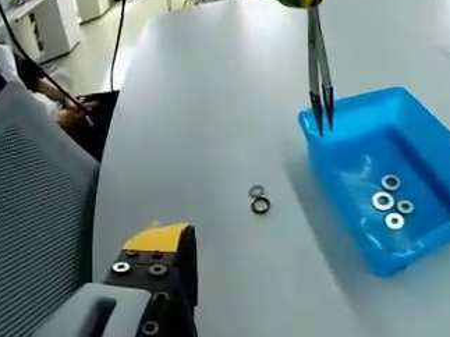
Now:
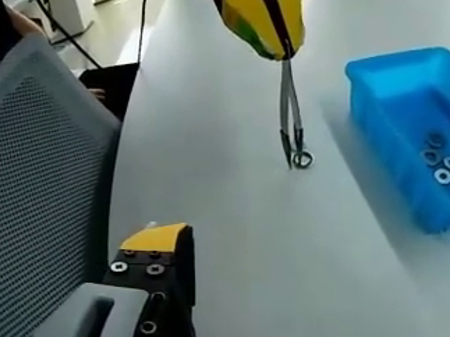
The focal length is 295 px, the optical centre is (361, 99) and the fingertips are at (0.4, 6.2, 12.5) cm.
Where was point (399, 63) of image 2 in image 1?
[354, 107]
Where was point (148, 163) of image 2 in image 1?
[127, 199]
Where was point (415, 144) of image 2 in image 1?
[368, 188]
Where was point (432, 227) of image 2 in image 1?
[382, 274]
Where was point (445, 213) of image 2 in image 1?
[395, 261]
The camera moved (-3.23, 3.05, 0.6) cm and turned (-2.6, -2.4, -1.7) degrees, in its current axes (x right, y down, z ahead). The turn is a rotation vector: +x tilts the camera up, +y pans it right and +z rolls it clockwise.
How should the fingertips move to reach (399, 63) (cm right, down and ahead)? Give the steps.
Same point in image 1: (354, 107)
Lens distortion: small
With the camera's turn undone = (354, 107) rotated by (2.6, 2.4, 1.7) degrees = (366, 94)
Shift in x = 366 − 399 = -33 px
Pixels from centre = 366 − 361 = 5 px
Depth = (focal length × move right − pixels from centre × move ahead) / shift = (295 × (-3.23) − 5 × 0.6) / (-33) = (-952.85 − 3) / (-33) = -955.85 / (-33) = 29.0 cm
Right of the camera = (x − centre x) × depth / focal length = (399 − 361) × 29.0 / 295 = 3.7 cm
Down from the camera = (y − centre y) × depth / focal length = (63 − 99) × 29.0 / 295 = -3.5 cm
From the fingertips = (right, down, depth) − fingertips = (3.7, -3.5, 29.0) − (0.4, 6.2, 12.5) = (3.3, -9.7, 16.5) cm
Between the fingers? no
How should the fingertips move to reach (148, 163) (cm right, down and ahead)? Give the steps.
Same point in image 1: (127, 199)
Lens distortion: too large to triangulate
Depth by eye ≈ 22.1 cm
Right of the camera ≈ -20.1 cm
Down from the camera ≈ 6.1 cm
From the fingertips = (right, down, depth) − fingertips = (-20.1, 6.1, 22.1) − (0.4, 6.2, 12.5) = (-20.5, -0.1, 9.6) cm
Between the fingers? no
